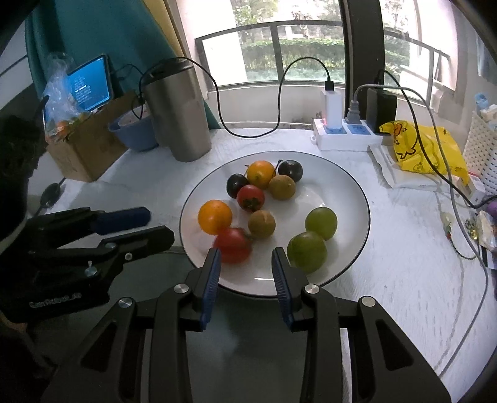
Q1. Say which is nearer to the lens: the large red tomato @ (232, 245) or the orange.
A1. large red tomato

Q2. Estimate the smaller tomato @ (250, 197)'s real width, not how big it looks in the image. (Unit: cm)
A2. 2.6

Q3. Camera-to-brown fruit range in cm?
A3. 16.2

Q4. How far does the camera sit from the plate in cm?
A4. 19.7

